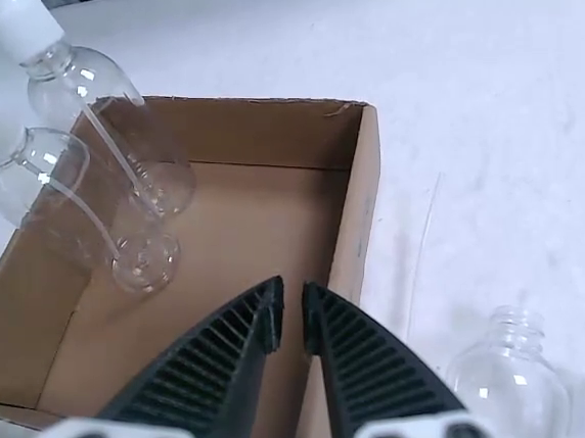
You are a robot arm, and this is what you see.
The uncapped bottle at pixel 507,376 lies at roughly 9 in from the camera.
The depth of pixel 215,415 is 3 in.
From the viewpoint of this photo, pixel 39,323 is 11 in away.
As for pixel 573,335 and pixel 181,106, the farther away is pixel 181,106.
